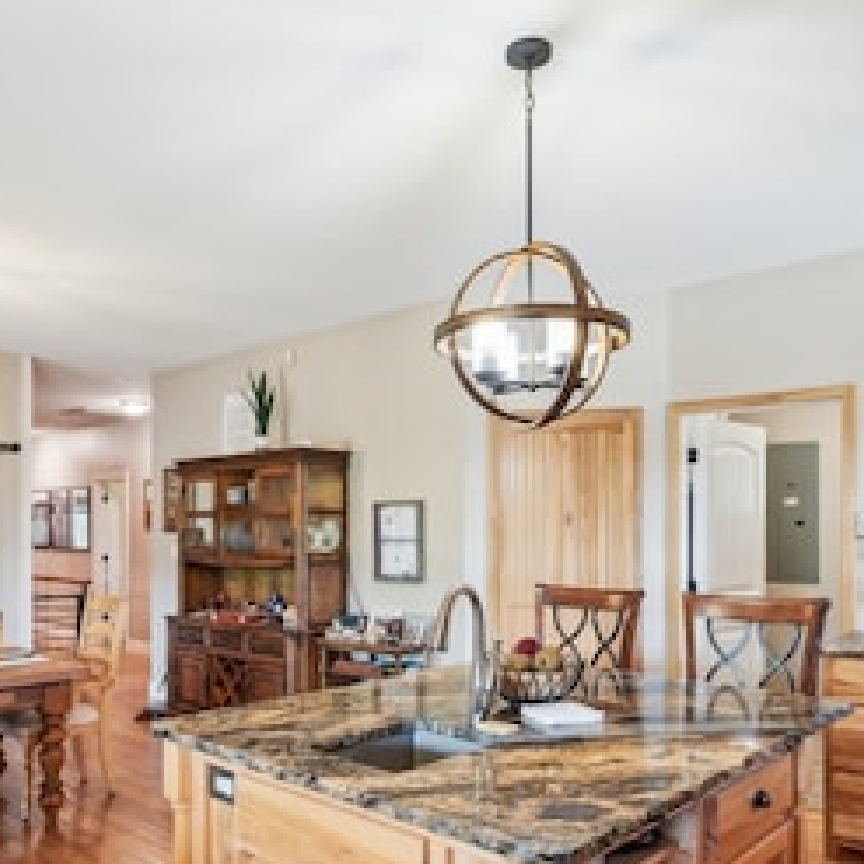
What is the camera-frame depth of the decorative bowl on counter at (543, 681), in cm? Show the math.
Opposite edges: (494, 682), (582, 670)
Actual span across the line of sight ≈ 23.0 cm
Span in pixels = √((582 - 494)² + (682 - 670)²) = 89 px
Focal length ≈ 840 px
Distance = focal length · actual span / span in pixels = 840 · 23.0 / 89 = 217.1 cm
